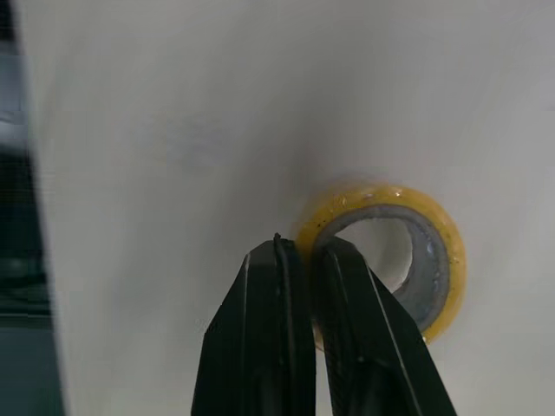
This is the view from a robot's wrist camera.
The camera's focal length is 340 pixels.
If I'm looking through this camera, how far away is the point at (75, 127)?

13.0 centimeters

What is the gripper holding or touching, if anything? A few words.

The side of a tape roll

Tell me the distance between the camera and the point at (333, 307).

6.7 centimeters

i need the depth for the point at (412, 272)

10.3 centimeters

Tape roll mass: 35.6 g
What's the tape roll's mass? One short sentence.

The tape roll's mass is 35.6 g.

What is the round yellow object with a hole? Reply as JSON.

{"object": "roll of tape"}

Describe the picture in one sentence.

Two dark gripper fingers are at a roll of yellowish tape with a grey core on a pale, flat surface, with a dark area along the left edge.

